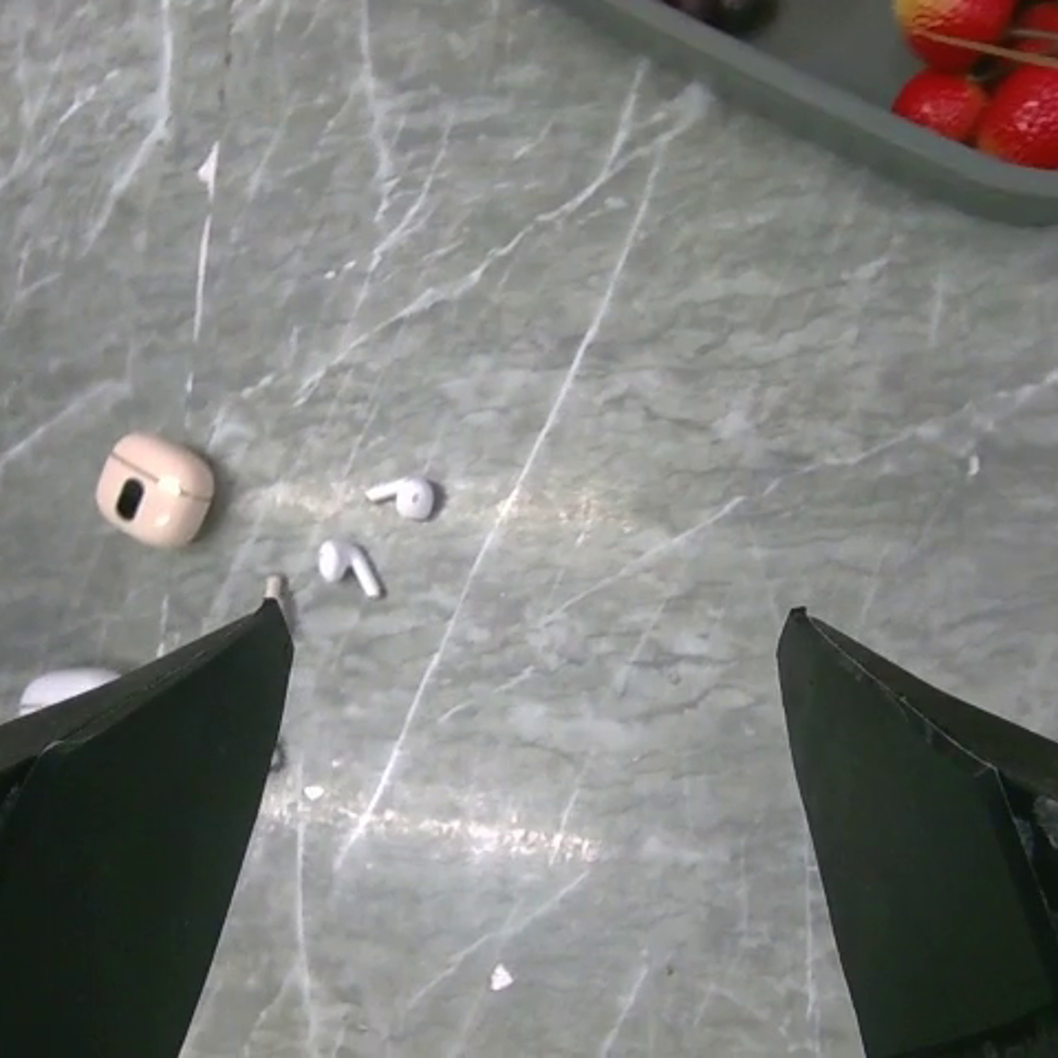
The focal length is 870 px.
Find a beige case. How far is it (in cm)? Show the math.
Position in the image: (153, 488)
Endpoints: (136, 539), (172, 444)
Apparent span = sqrt((172 - 136)^2 + (539 - 444)^2) = 102 px
Physical span: about 4.4 cm
Depth = focal length * physical span / apparent span = 870 * 4.4 / 102 = 37.5 cm
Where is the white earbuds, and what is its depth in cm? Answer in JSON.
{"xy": [406, 497], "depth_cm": 35.5}
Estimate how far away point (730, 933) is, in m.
0.317
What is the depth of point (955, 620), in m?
0.309
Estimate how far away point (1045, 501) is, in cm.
30.5
